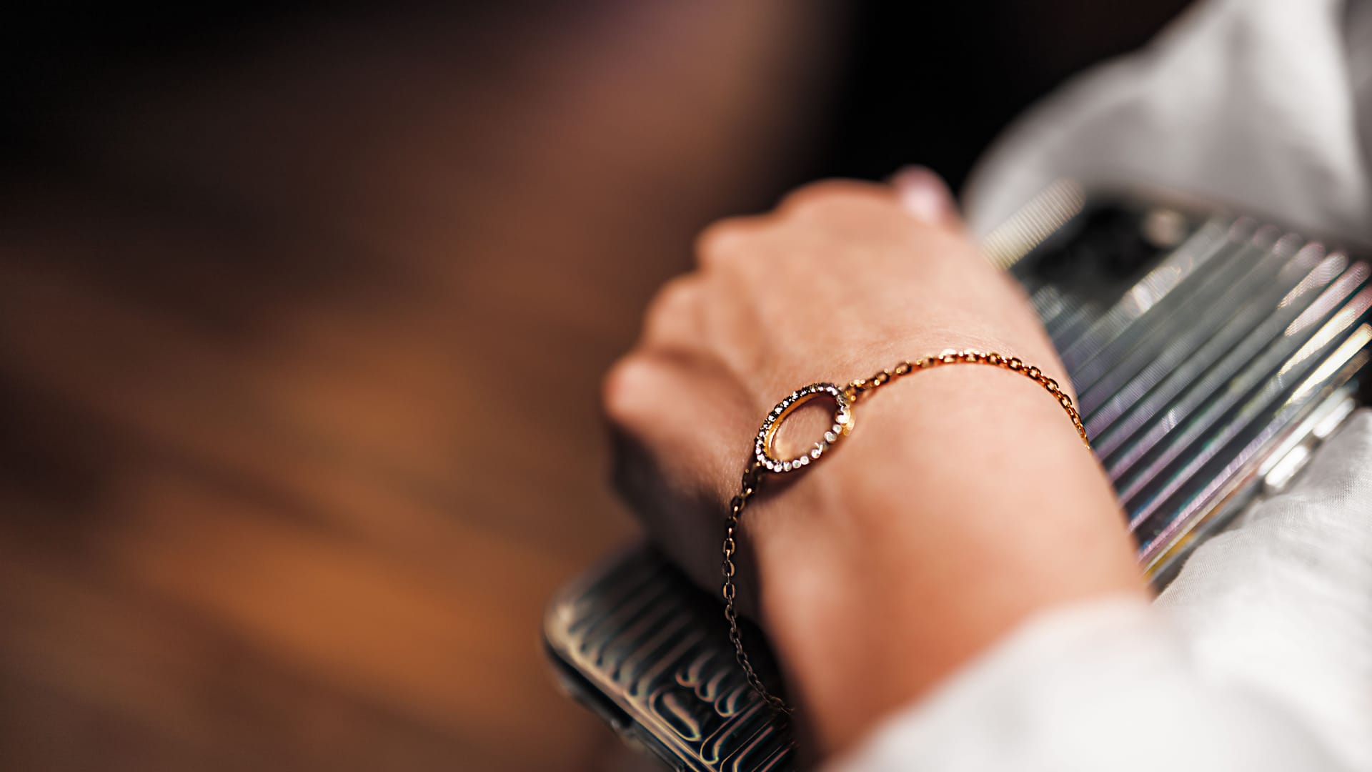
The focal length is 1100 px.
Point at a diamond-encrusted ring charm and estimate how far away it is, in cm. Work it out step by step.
Location: (821, 444)
Edges: (757, 462), (847, 394)
Size in the image = sqrt((847 - 757)^2 + (462 - 394)^2) = 113 px
Physical size ≈ 1.8 cm
Depth = focal length * physical size / size in the image = 1100 * 1.8 / 113 = 17.5 cm
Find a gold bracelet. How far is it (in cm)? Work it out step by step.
Location: (823, 447)
Edges: (724, 562), (975, 350)
Size in the image = sqrt((975 - 724)^2 + (562 - 350)^2) = 329 px
Physical size ≈ 5.2 cm
Depth = focal length * physical size / size in the image = 1100 * 5.2 / 329 = 17.4 cm
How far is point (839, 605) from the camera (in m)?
0.152
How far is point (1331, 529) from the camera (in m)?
0.161
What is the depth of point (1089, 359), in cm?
22.3
